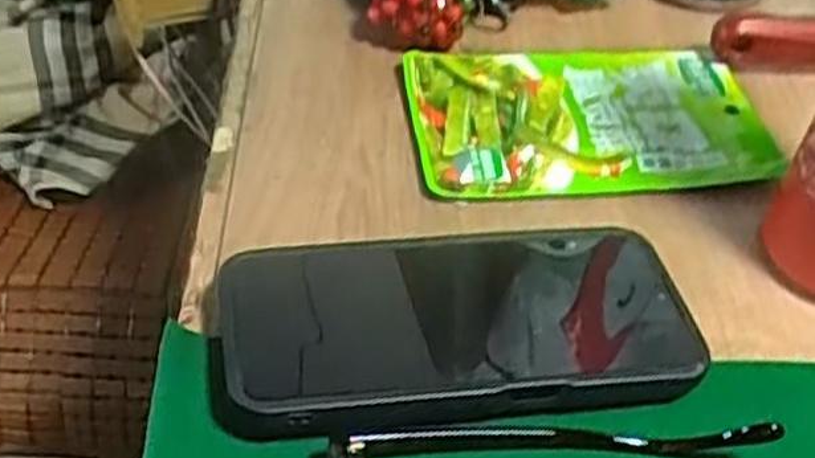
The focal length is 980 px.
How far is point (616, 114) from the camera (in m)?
0.456
